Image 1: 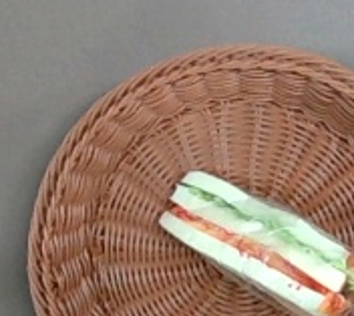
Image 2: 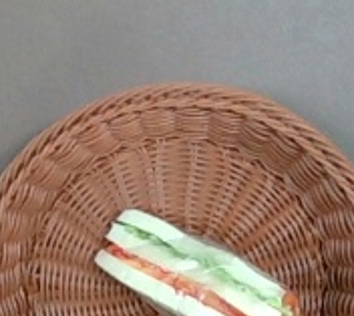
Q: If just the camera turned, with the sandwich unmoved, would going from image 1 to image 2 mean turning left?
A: no
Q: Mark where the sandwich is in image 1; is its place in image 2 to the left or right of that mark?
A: left
